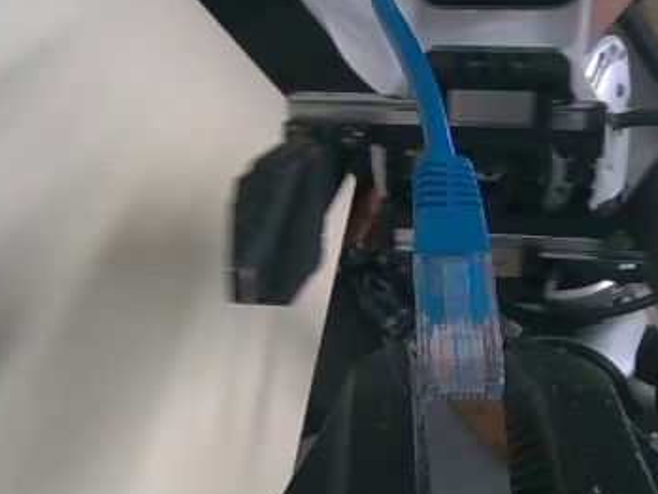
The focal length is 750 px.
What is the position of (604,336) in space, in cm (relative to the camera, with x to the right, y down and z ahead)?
(10.9, 3.6, 28.5)

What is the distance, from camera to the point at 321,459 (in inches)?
2.76

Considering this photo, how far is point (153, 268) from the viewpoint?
34.3cm

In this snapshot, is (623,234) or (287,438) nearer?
(623,234)

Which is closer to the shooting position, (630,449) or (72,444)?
(630,449)

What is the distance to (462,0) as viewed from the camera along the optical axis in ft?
0.550

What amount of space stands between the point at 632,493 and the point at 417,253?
5.0 centimetres

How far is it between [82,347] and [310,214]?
5.71 inches

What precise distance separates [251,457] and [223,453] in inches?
0.61

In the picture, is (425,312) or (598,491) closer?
(598,491)

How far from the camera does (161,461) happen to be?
272 millimetres

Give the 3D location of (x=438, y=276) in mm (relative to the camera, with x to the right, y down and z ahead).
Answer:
(15, 4, 101)

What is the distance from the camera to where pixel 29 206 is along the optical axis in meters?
0.309

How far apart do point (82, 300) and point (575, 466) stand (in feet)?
0.851

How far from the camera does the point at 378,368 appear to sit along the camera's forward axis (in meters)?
0.086

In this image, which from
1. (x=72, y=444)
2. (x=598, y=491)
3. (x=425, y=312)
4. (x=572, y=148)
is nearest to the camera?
(x=598, y=491)

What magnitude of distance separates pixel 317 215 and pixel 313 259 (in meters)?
0.010

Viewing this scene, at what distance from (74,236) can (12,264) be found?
0.039 meters

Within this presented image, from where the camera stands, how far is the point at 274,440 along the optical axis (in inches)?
12.80

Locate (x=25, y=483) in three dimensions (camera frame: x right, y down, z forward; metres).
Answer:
(-0.091, 0.071, 0.227)

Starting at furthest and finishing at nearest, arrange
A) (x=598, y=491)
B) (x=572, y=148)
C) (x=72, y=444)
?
1. (x=72, y=444)
2. (x=572, y=148)
3. (x=598, y=491)

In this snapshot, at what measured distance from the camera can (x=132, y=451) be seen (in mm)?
265

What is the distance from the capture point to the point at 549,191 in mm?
182
